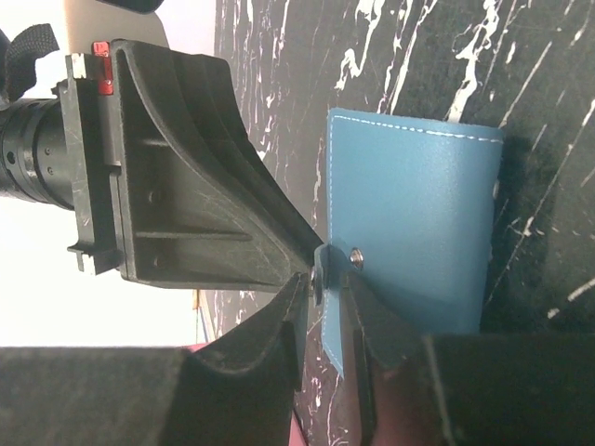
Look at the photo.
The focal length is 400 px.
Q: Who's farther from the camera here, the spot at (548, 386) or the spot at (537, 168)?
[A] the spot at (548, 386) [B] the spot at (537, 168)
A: B
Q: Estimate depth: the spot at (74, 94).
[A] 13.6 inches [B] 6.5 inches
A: B
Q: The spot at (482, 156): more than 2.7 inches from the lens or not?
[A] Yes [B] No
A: A
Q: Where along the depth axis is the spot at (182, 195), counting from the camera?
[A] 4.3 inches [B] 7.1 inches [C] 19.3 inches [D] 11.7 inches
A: B
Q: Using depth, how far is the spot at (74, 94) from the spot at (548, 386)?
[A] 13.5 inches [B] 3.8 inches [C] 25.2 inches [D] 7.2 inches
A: D
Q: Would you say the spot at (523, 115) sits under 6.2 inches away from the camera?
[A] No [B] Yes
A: B
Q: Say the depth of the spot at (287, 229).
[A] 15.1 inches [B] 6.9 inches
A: B
